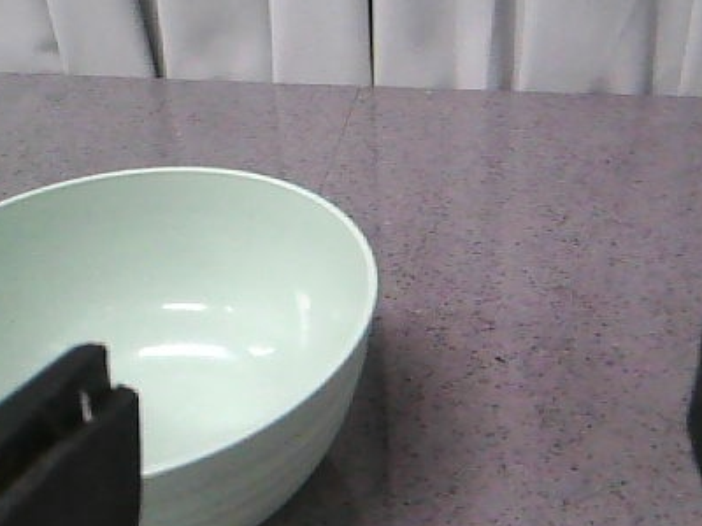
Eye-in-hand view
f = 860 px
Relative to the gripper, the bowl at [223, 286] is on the left.
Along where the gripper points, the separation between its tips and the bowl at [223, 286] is 27.9 cm.
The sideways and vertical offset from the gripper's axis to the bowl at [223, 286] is 8.8 cm to the left and 13.6 cm down.
